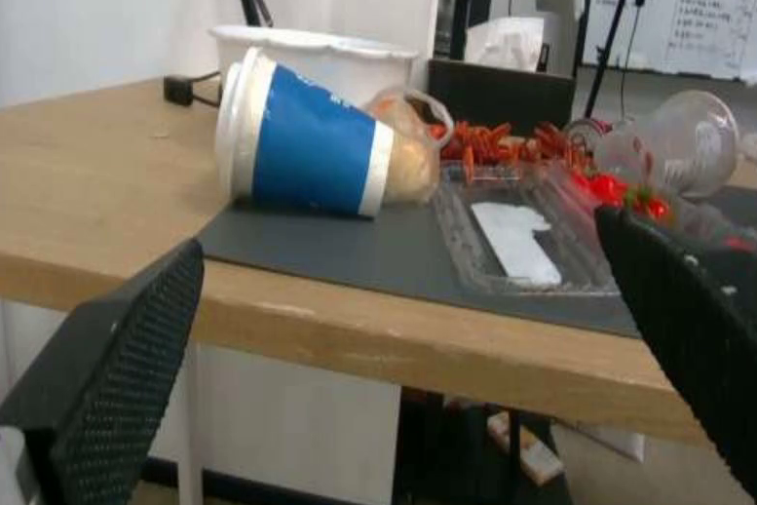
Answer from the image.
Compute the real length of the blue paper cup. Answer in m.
Approx. 0.123 meters
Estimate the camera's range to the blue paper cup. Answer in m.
Approx. 0.330 meters
